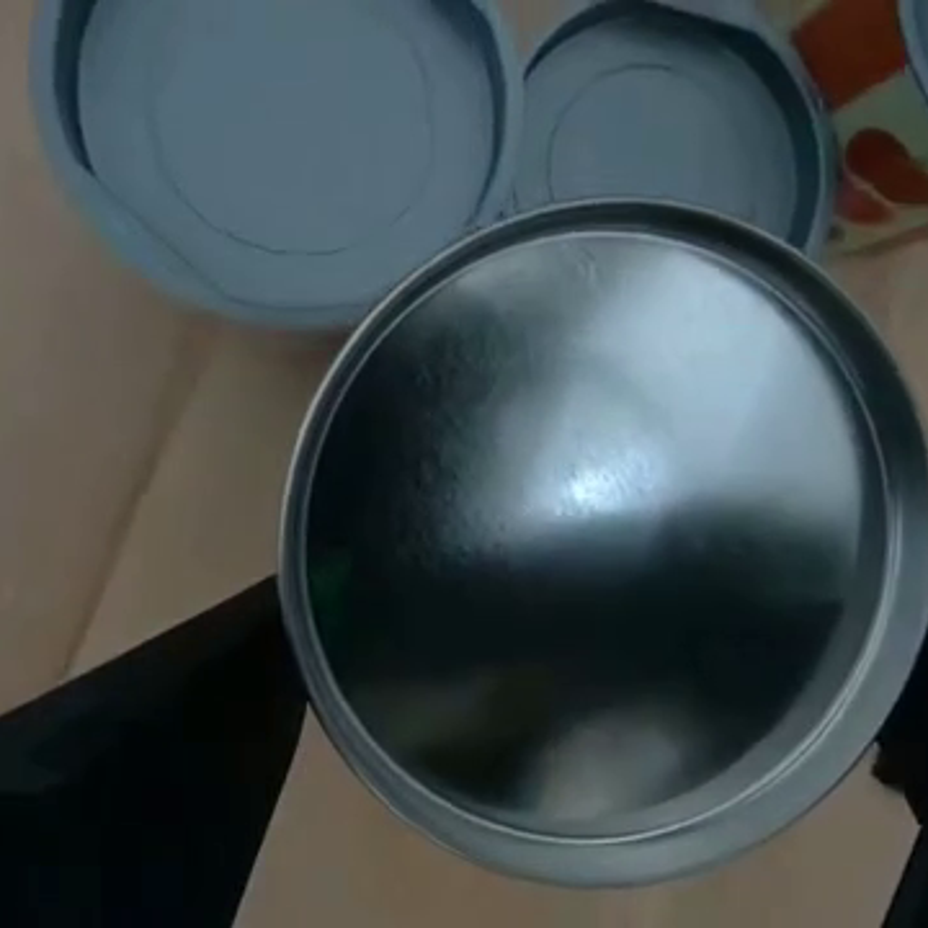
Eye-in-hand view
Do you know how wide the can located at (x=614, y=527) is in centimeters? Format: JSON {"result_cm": 6.6}
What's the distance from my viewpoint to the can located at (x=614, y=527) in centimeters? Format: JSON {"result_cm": 8.4}
